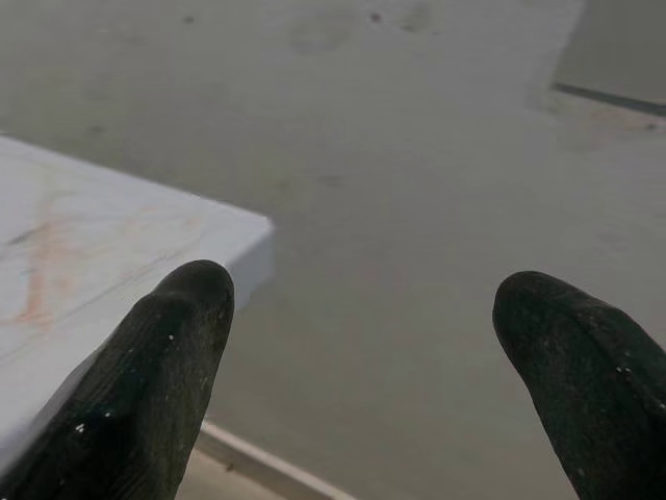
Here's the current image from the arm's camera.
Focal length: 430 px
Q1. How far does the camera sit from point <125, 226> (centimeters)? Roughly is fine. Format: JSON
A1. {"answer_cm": 27}

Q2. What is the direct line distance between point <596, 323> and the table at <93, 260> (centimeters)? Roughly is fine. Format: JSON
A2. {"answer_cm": 25}

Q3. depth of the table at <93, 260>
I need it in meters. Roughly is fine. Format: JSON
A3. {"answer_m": 0.24}

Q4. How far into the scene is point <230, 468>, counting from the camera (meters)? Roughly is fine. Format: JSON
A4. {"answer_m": 0.83}

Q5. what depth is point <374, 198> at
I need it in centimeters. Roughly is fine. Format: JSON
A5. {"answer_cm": 46}

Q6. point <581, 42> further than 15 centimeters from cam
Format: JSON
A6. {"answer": true}

